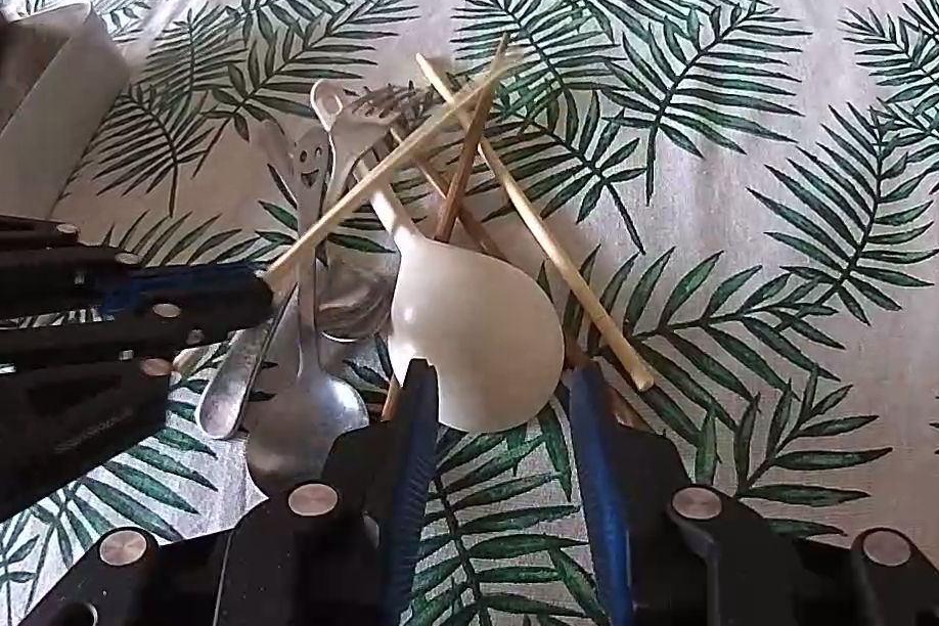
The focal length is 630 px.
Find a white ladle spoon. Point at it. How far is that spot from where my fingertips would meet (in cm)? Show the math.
Where the fingertips would meet: at (508, 401), depth ≈ 12.9 cm
White ladle spoon: at (470, 314), depth ≈ 19.0 cm
Ahead = object depth - fingertip depth = 19.0 - 12.9 = 6.1 cm
Right of the fingertips ≈ -1.1 cm
Down from the fingertips ≈ -1.0 cm
Total distance = √(ahead² + right² + down²) = √(6.1² + (-1.1)² + (-1.0)²) = 6.3 cm
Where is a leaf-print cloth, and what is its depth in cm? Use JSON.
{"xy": [760, 116], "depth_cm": 25.3}
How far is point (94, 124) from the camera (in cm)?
30.3
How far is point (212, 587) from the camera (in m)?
0.07
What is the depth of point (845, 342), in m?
0.19
